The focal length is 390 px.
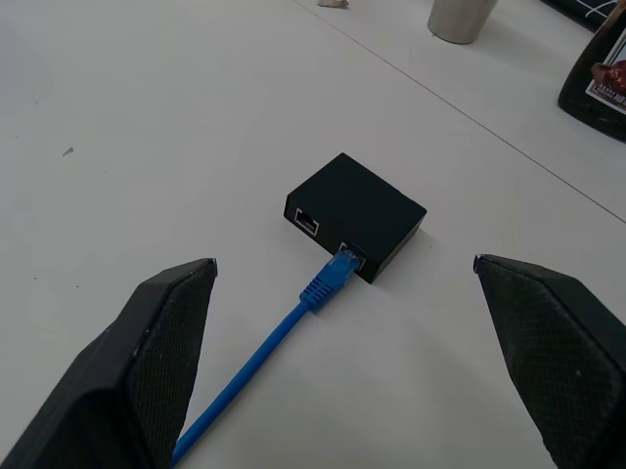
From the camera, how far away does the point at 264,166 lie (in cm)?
21.4

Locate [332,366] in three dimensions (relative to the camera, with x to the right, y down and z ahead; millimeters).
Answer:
(10, 53, 153)

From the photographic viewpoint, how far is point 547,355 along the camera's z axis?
0.236 feet

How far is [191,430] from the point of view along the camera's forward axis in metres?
0.126

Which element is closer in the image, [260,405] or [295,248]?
[260,405]

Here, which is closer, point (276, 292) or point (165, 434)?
point (165, 434)

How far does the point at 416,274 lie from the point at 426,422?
70mm

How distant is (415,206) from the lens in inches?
7.52

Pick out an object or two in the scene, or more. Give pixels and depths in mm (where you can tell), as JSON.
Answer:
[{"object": "blue Ethernet cable", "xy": [257, 361]}, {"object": "small black box", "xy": [357, 213], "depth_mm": 183}]

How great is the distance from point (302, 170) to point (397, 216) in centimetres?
6.2

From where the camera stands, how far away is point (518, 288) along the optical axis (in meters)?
0.082

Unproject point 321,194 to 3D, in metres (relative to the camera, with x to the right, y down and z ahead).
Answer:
(0.006, -0.019, 0.187)

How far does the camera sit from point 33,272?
0.157m

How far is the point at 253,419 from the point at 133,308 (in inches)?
3.33

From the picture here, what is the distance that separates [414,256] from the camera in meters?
0.193

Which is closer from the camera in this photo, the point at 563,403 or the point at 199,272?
the point at 563,403

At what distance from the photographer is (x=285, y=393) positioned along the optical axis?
0.469 feet
